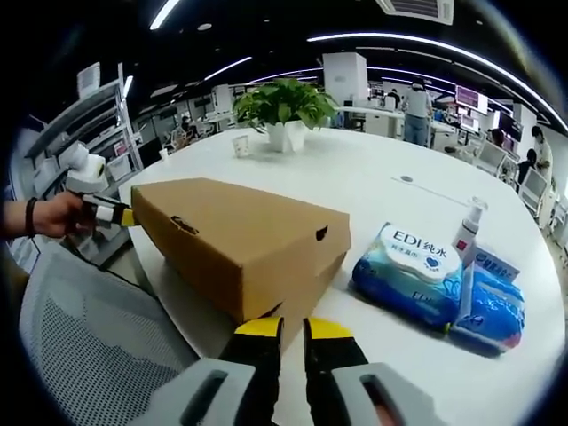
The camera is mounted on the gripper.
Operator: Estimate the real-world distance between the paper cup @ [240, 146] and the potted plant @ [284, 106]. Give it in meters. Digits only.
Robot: 0.267
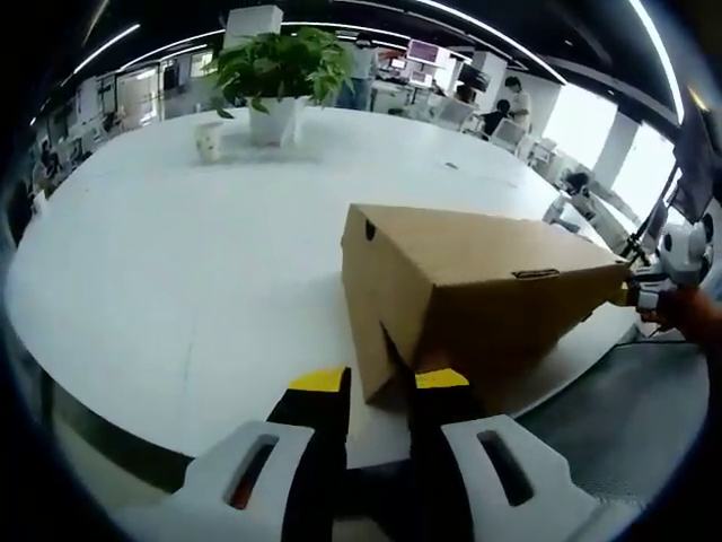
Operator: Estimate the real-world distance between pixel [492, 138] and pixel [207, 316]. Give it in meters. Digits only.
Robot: 3.483
